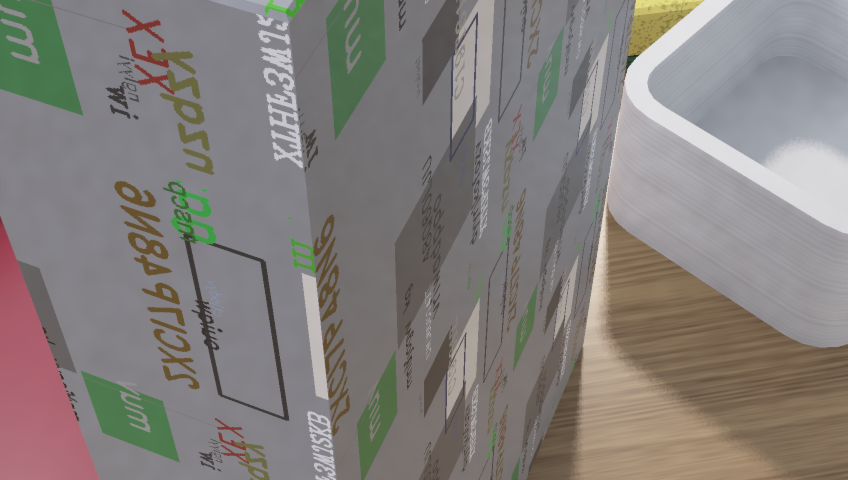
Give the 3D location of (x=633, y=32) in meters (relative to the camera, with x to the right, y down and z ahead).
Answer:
(0.087, -0.086, 0.571)

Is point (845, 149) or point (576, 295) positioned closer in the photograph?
point (576, 295)

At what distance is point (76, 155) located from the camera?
0.187 meters

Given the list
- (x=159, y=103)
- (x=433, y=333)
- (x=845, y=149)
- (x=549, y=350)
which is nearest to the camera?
(x=159, y=103)

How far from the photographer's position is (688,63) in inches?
20.51

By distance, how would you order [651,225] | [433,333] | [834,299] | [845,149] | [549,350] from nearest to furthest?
[433,333]
[549,350]
[834,299]
[651,225]
[845,149]

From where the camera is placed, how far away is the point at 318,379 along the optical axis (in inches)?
8.12

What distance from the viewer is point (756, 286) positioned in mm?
496

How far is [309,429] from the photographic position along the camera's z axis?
0.719 ft

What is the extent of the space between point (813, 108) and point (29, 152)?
1.432ft

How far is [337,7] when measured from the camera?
6.40 inches

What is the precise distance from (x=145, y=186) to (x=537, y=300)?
197 mm

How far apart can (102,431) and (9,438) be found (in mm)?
237

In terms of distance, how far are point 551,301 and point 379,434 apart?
0.154 meters

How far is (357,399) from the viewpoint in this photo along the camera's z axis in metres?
0.226

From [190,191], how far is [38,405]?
0.321m

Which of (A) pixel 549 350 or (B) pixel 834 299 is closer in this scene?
(A) pixel 549 350

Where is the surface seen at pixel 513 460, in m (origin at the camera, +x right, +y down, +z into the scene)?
(0.027, 0.067, 0.420)

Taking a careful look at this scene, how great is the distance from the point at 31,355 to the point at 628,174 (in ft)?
0.741

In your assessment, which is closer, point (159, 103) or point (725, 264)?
point (159, 103)

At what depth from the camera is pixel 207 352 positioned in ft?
0.701

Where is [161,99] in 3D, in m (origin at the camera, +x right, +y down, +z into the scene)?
(-0.032, -0.017, 0.170)

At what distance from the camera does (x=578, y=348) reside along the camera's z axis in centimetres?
48.9
